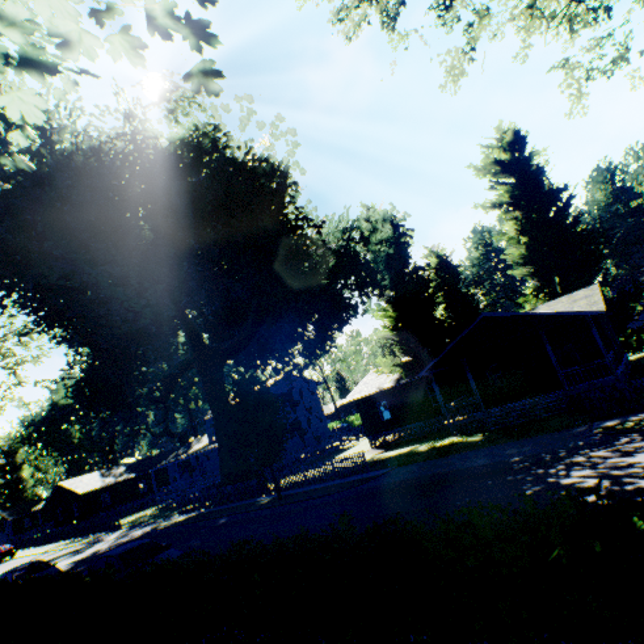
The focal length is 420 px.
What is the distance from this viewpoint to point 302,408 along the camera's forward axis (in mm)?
51531

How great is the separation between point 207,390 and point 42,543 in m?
37.4

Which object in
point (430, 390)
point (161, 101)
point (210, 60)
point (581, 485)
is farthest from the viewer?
point (430, 390)

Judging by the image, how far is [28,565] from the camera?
22.0 meters

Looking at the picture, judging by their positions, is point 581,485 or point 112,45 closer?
point 112,45

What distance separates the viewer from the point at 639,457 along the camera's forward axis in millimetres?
11507

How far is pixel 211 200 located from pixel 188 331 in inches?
367

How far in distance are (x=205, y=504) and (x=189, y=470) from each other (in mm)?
22857

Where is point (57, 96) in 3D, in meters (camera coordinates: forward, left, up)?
(8.72, 5.42, 4.63)

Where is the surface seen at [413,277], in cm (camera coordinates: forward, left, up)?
(3572, -795, 386)

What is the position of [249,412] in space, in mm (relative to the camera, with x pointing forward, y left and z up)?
(25216, 4217, -5319)

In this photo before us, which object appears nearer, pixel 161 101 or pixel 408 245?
pixel 161 101

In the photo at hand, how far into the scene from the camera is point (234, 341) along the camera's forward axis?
32983mm

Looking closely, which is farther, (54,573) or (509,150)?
(509,150)

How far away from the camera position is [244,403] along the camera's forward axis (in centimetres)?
2526

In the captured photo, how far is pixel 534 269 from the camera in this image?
127 feet

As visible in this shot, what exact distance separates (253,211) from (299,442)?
3032 cm

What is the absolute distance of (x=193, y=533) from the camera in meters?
24.8

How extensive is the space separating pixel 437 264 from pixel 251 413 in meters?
27.7

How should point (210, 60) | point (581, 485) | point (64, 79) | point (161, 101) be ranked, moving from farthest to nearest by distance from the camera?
point (161, 101), point (581, 485), point (64, 79), point (210, 60)

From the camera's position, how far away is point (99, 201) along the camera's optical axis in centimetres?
2617

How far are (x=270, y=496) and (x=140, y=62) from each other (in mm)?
27717

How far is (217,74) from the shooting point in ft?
14.9
